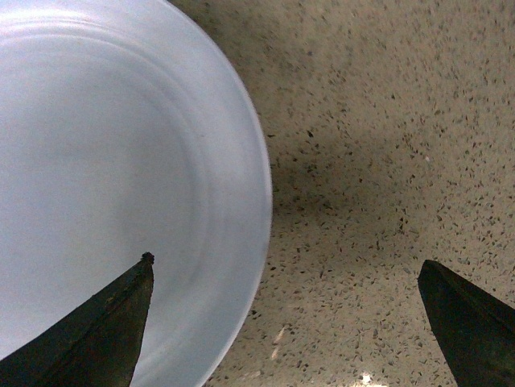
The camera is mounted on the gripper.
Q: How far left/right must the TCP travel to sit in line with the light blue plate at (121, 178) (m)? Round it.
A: 0.07 m left
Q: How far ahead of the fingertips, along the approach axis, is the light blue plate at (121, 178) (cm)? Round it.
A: 5 cm
